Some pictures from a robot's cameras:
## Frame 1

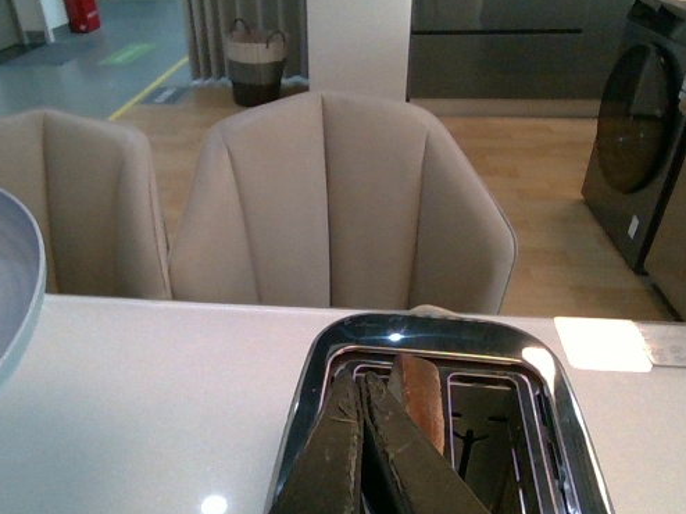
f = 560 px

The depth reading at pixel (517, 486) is 11.7 inches.
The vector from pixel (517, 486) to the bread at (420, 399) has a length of 4.1 inches.
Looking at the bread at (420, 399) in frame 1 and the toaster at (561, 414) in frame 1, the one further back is the toaster.
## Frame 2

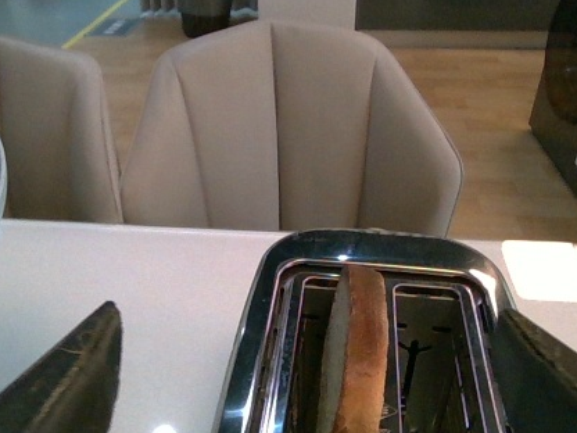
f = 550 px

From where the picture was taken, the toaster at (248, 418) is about 10.1 inches away.
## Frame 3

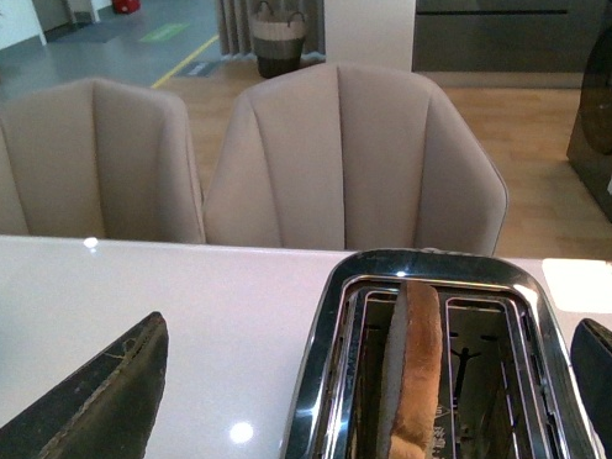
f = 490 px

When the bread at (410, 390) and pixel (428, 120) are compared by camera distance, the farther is pixel (428, 120).
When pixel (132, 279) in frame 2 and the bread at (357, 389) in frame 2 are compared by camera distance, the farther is pixel (132, 279) in frame 2.
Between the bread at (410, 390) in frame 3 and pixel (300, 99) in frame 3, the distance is 26.7 inches.
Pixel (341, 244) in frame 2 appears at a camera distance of 14.1 inches.
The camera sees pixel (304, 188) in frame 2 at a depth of 35.5 inches.
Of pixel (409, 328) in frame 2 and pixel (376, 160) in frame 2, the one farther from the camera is pixel (376, 160) in frame 2.
